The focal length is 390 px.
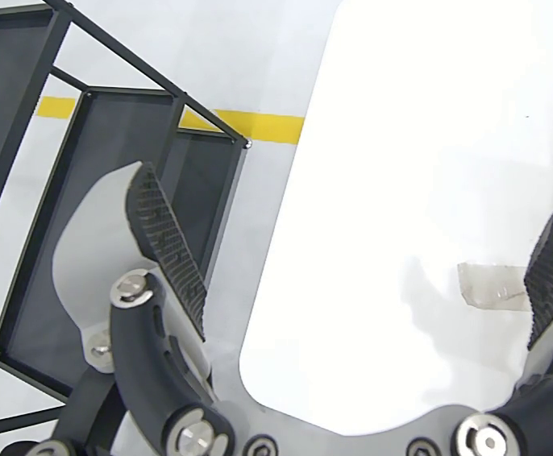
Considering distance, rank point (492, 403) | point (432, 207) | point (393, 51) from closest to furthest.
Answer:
point (492, 403), point (432, 207), point (393, 51)

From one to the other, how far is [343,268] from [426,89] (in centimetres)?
25.5

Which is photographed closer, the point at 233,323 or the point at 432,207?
the point at 432,207

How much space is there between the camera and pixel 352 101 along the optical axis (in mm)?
507

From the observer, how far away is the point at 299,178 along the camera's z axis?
51.8 cm

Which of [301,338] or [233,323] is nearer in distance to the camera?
[301,338]

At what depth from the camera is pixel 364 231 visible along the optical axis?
470 millimetres

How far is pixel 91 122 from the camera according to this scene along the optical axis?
1.156 m

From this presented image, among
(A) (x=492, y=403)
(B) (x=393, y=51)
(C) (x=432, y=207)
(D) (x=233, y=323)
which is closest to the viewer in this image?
(A) (x=492, y=403)

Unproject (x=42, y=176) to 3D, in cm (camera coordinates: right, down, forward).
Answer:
(-96.9, -21.6, 172.4)

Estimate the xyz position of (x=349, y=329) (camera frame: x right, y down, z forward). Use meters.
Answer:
(0.085, 0.117, 0.456)

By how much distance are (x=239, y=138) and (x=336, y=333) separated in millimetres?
934

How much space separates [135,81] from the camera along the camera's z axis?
1.592 m

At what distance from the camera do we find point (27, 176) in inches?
69.75

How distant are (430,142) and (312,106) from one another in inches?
6.80

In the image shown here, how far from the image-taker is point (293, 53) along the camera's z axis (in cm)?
130.7

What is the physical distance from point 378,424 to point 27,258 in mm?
1052

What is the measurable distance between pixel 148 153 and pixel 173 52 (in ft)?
2.360

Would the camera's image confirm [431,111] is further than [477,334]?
Yes

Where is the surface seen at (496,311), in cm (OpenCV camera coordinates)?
(23.4, 9.1, 39.3)

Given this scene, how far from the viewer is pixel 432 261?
0.431 metres

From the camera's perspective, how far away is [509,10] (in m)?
0.439

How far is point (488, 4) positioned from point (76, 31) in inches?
75.84
